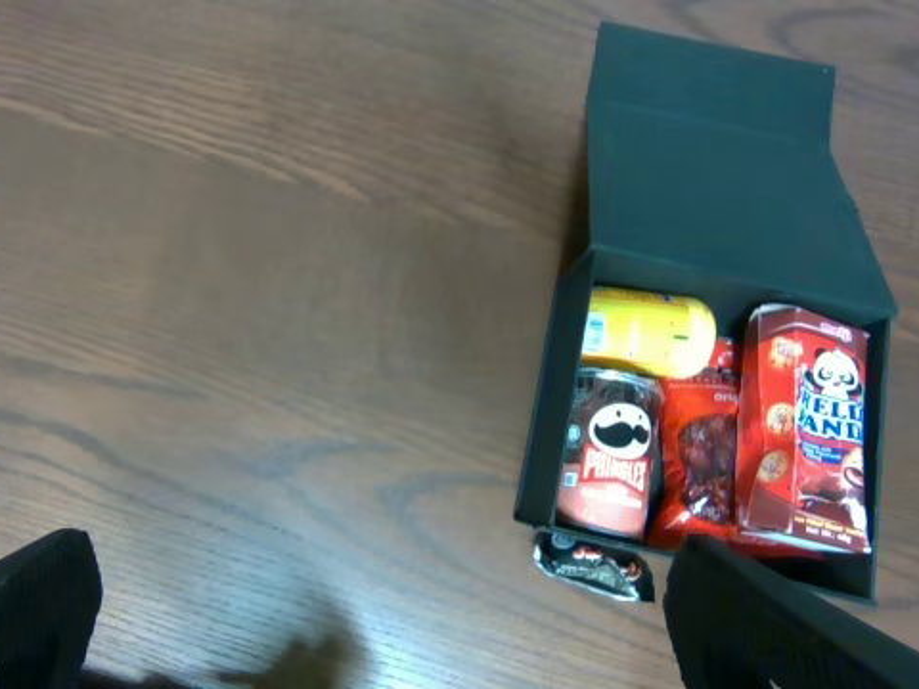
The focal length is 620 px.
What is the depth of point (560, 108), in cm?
51.3
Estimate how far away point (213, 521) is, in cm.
44.7
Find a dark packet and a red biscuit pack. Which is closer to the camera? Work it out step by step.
Dark packet: pixel (605, 571), depth ≈ 42.0 cm
Red biscuit pack: pixel (801, 504), depth ≈ 36.1 cm
Depths: 36.1 < 42.0
Answer: red biscuit pack
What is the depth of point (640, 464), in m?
0.389
